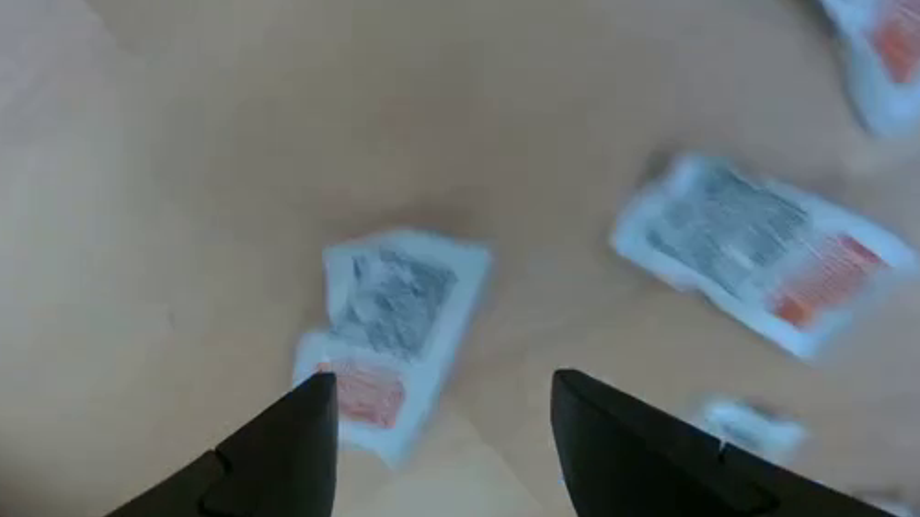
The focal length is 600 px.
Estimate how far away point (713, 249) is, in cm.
11.9
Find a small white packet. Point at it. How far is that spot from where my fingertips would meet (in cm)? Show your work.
Where the fingertips would meet: pixel (441, 391), depth ≈ 11.0 cm
Small white packet: pixel (735, 236), depth ≈ 11.8 cm
Ahead = object depth - fingertip depth = 11.8 - 11.0 = 0.8 cm
Right of the fingertips ≈ 5.9 cm
Down from the fingertips ≈ -2.9 cm
Straight-line distance = √(ahead² + right² + down²) = √(0.8² + 5.9² + (-2.9)²) = 6.6 cm
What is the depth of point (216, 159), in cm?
10.6
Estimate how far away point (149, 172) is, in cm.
10.7
